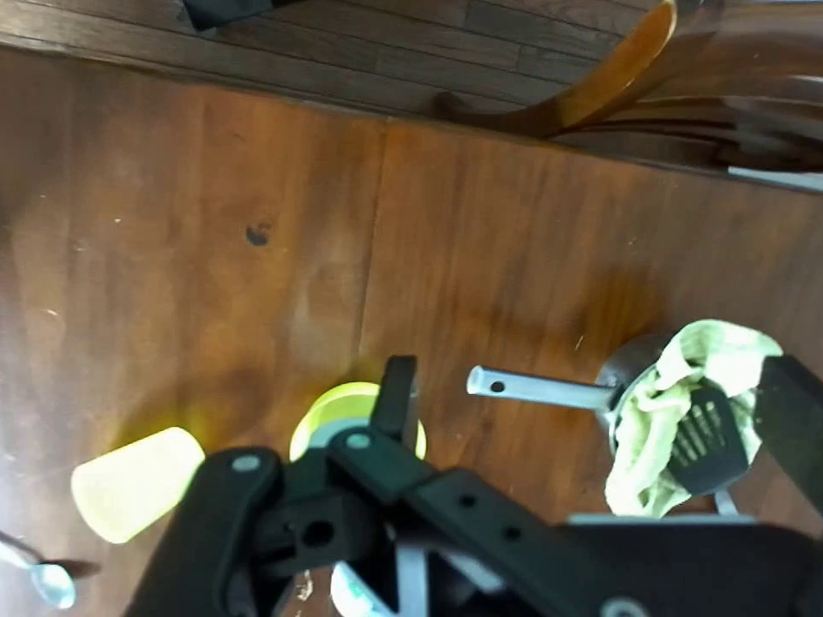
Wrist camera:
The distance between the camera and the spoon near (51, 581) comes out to 59.4 cm.
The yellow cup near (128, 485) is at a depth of 52.6 cm.
